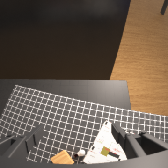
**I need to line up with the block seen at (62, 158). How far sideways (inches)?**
left by 2.0

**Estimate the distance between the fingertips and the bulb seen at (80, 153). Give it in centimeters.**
24.6

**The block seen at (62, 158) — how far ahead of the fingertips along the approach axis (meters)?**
0.159

